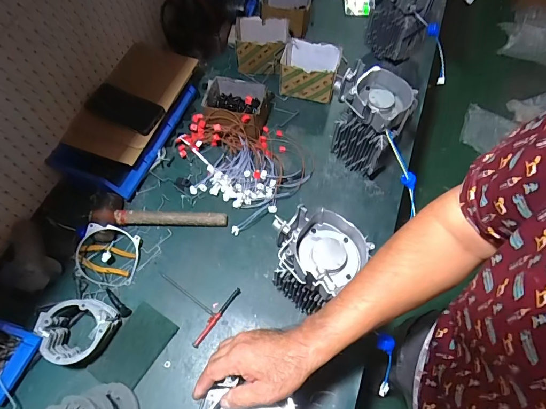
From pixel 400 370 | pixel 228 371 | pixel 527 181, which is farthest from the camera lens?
pixel 400 370

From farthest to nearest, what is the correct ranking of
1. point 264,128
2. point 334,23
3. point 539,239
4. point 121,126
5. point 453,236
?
1. point 334,23
2. point 264,128
3. point 121,126
4. point 453,236
5. point 539,239

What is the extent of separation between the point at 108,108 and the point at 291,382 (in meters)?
0.664

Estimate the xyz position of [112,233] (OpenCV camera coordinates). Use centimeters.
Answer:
(-32.6, 5.8, 71.1)

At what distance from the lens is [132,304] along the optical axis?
2.226 feet

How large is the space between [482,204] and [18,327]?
71.6 centimetres

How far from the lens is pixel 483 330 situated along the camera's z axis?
0.280 m

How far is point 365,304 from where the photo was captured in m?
0.391

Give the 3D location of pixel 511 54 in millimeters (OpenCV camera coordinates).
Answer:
(1406, -888, 2072)

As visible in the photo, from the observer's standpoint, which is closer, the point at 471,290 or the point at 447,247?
the point at 471,290

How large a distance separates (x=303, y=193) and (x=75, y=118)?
20.58 inches

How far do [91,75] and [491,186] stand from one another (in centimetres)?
80.1

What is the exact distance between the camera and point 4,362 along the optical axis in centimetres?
61.0

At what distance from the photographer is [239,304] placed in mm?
685

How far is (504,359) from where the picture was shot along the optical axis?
0.252 meters

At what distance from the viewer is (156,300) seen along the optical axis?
2.235ft

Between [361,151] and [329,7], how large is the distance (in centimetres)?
57.2

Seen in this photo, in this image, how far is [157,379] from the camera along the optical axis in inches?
24.27

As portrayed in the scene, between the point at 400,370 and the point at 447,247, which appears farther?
the point at 400,370

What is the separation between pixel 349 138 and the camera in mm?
741

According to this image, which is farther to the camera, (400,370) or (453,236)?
(400,370)

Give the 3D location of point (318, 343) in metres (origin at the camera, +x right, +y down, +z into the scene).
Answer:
(0.052, 0.158, 0.399)

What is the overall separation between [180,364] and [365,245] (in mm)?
393
